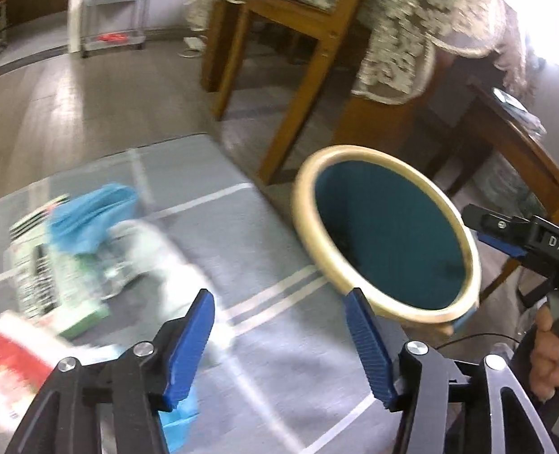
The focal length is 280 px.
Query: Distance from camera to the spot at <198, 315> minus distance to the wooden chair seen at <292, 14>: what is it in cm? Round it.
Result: -34 centimetres
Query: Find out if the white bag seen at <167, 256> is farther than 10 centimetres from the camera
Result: yep
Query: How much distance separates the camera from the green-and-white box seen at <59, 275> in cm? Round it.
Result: 16 centimetres
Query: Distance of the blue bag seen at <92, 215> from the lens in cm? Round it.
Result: 18 centimetres
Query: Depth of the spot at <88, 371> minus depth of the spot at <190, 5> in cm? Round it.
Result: -63 centimetres
